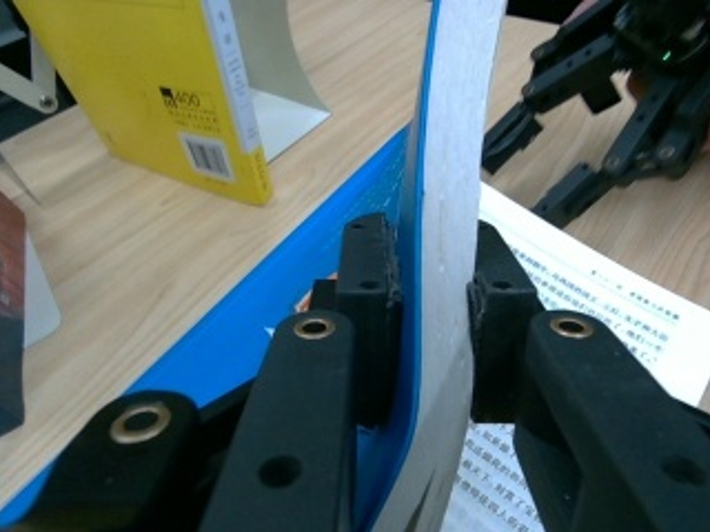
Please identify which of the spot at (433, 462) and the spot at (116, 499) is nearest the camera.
That would be the spot at (116, 499).
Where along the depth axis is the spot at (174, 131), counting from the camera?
Somewhere near 29.6 cm.
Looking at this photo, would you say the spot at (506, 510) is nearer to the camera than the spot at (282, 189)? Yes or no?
yes
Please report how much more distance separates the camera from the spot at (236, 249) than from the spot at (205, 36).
The spot at (236, 249) is 5.1 cm farther back.
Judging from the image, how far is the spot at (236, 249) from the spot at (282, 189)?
About 5.7 cm.
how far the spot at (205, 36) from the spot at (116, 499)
They're about 23.2 cm apart.
